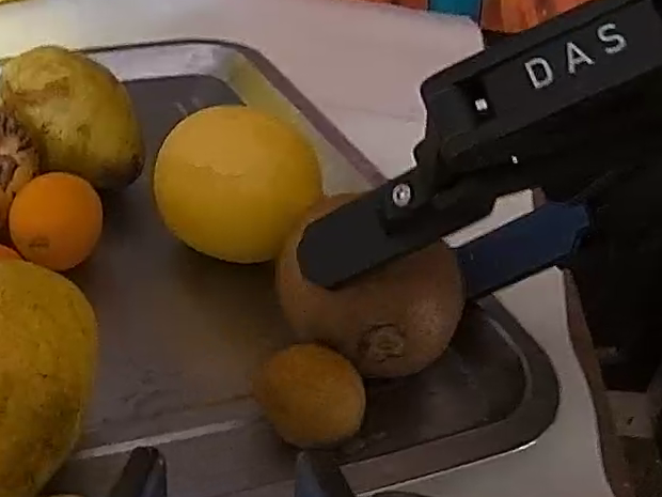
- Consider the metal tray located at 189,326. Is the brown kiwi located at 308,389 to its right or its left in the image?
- right
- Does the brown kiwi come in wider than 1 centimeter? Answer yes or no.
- yes
